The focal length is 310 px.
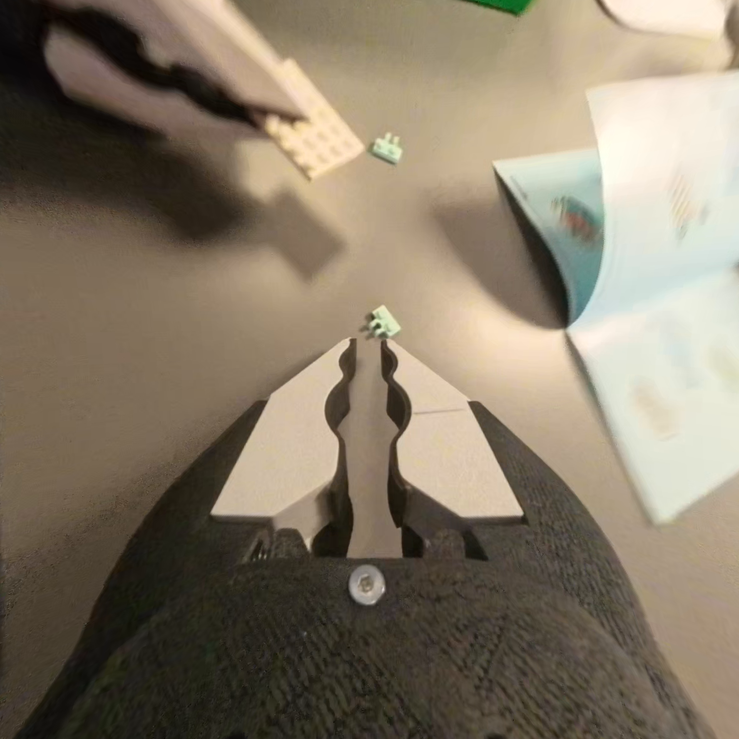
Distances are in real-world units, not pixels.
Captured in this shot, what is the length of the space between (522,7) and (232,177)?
0.864 feet

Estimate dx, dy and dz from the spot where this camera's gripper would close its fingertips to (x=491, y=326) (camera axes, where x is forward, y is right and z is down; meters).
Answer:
(0.031, 0.073, -0.012)

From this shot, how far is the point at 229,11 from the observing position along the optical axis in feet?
0.345

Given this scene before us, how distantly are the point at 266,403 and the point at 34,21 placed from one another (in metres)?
0.166

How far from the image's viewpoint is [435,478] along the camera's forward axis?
0.072 metres

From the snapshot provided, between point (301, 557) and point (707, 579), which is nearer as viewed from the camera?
point (301, 557)

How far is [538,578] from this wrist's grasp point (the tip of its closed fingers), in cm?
11.5

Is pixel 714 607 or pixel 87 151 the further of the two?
pixel 714 607

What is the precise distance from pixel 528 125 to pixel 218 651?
1.017ft

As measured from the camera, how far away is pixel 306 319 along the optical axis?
160 millimetres

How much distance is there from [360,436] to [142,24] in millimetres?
171

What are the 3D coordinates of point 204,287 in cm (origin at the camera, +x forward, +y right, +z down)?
(15.0, -8.0, -4.0)

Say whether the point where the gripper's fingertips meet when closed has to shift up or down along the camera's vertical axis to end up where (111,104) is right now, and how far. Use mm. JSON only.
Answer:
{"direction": "up", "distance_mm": 100}

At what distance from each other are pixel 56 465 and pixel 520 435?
0.217 m

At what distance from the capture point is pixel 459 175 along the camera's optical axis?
0.199 m

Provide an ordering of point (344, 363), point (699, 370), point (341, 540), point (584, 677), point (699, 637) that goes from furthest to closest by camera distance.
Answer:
point (699, 370) → point (699, 637) → point (341, 540) → point (344, 363) → point (584, 677)

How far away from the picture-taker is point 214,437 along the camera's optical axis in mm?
140

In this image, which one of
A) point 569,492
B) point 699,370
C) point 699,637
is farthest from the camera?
point 699,370

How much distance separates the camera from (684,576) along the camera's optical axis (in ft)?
0.589

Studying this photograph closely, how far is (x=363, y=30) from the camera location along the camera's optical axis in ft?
0.658

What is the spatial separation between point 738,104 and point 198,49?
28.0cm

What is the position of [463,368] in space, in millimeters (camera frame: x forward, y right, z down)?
(175, 53, -1)

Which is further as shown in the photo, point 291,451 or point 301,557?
point 291,451

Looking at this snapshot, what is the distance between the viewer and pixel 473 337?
18.0cm

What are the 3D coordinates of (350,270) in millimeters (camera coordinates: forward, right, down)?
(170, -10, -55)

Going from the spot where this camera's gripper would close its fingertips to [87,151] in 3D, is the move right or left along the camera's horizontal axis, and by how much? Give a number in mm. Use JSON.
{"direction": "left", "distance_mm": 134}

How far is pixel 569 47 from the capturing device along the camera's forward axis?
0.815 ft
